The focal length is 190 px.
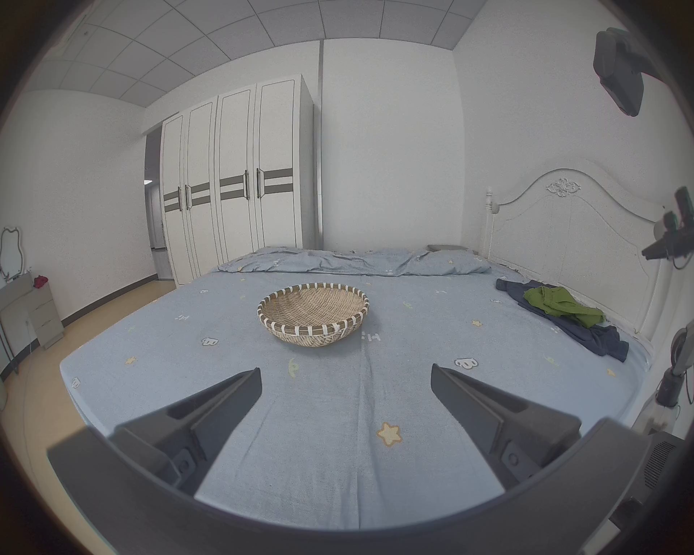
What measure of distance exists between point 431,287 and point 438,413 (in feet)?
1.947

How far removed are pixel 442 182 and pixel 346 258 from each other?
60.70 inches

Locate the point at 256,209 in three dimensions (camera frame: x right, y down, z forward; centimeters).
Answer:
(-73.6, -55.5, 138.5)

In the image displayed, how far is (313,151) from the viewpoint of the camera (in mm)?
1649

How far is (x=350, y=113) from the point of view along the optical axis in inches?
60.81

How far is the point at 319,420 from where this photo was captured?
0.240 m

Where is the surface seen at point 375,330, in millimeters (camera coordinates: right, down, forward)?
(72, 136, 475)

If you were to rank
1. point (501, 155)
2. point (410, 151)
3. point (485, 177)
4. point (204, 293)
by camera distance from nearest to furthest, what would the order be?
point (204, 293)
point (501, 155)
point (485, 177)
point (410, 151)

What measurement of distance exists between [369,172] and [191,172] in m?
1.737

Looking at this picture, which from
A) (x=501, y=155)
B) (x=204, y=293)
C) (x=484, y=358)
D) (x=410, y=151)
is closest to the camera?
(x=484, y=358)

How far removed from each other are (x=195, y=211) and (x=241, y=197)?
542 millimetres

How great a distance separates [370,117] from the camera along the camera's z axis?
61.02 inches

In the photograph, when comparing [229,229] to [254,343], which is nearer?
[254,343]

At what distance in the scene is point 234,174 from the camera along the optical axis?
1.291m

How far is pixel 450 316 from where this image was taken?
53.2 centimetres

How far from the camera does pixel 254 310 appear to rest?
57.4 centimetres

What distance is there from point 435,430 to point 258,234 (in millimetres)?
1625

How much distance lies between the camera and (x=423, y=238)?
1.915 m

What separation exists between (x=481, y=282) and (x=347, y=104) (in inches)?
80.70

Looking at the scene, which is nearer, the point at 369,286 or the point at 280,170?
the point at 369,286

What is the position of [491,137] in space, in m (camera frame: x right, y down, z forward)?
(1.211, -1.178, 1.093)

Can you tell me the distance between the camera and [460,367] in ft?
1.085

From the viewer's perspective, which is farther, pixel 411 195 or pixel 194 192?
pixel 411 195
